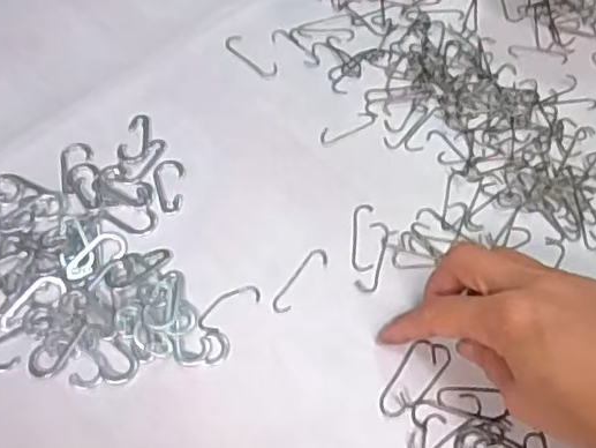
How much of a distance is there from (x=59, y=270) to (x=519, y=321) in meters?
0.235

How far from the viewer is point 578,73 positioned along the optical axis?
0.441 meters

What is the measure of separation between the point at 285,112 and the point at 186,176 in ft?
0.253

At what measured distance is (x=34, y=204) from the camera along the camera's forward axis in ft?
1.245

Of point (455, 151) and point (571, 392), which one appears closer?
point (571, 392)

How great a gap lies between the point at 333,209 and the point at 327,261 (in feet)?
0.110

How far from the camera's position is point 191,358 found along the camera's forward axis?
1.109ft

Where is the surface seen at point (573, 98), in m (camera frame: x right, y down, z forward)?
(0.181, -0.082, 0.432)

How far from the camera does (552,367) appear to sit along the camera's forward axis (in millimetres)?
258

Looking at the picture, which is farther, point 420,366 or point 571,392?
point 420,366

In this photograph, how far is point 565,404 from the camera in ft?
0.839

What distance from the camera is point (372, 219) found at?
15.02 inches

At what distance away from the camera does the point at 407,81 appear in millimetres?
433

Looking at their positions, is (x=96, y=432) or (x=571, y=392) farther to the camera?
(x=96, y=432)

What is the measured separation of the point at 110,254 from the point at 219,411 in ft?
0.348

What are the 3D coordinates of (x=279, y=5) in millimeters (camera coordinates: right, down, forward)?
(-13, -153, 464)

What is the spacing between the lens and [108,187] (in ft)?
1.268

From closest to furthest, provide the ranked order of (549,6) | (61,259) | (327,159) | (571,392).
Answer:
1. (571,392)
2. (61,259)
3. (327,159)
4. (549,6)

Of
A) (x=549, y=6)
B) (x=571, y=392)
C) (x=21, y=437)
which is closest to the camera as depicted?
(x=571, y=392)

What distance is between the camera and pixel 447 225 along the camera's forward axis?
38.1 cm

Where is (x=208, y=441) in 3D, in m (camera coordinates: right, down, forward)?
(-0.043, 0.104, 0.319)

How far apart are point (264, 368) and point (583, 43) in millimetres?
317

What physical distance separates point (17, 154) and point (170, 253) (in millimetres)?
116
